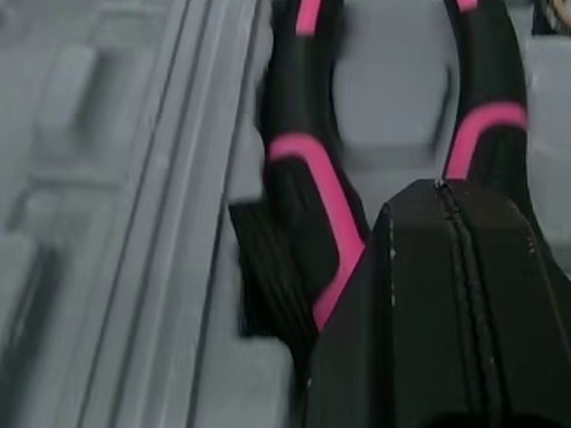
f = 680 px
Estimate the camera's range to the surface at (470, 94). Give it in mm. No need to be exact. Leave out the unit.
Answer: 130
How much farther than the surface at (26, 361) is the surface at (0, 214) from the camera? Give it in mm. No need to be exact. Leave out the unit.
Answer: 21
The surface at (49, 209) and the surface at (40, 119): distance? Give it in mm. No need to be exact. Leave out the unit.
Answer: 25
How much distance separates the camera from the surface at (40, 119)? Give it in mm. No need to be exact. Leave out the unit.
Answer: 156
